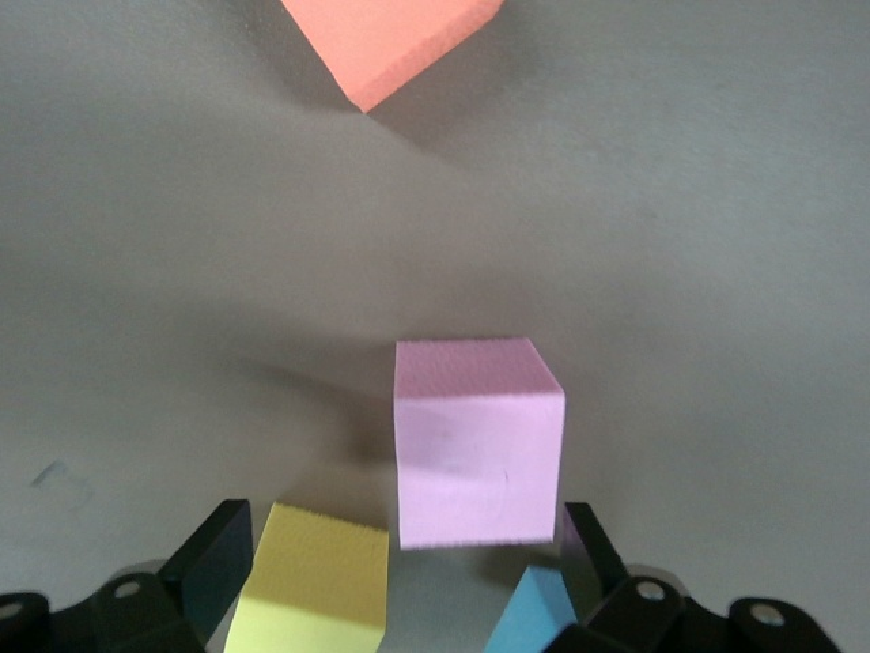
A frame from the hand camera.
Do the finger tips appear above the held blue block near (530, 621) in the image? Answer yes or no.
Yes.

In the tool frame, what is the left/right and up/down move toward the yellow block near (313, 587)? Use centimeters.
Aligning the claw with the yellow block near (313, 587) in the end effector's frame takes 4.4 centimeters to the left and 5.2 centimeters down.

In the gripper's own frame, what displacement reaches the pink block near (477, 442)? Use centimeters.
In the gripper's frame, the offset from the fingertips to the pink block near (477, 442) is 2.4 centimeters to the right, 2.1 centimeters up and 2.4 centimeters forward.

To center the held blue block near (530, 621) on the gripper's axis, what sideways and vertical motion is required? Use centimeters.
The sideways and vertical offset from the gripper's axis to the held blue block near (530, 621) is 5.5 centimeters to the right and 8.8 centimeters down.

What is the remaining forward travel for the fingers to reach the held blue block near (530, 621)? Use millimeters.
87 millimeters.

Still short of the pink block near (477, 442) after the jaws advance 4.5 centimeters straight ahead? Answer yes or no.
no

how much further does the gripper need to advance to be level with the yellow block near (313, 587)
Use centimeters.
That'd be 5.6 centimeters.

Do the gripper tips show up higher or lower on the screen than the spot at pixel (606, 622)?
The gripper tips are higher in the image.

